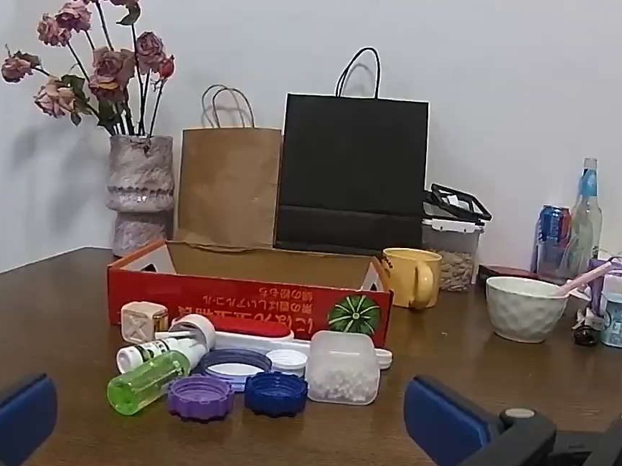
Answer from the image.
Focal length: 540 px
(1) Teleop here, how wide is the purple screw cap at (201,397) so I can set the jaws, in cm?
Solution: around 5.2 centimeters
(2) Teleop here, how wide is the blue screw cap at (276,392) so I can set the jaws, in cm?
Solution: around 5.1 centimeters
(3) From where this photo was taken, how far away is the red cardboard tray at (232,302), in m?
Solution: around 0.589 meters
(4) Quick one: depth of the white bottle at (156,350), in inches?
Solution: around 19.1 inches
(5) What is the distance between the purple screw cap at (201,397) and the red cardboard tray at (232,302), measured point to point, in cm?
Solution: around 19.2 centimeters
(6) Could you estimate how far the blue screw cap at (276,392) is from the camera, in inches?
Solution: around 16.7 inches
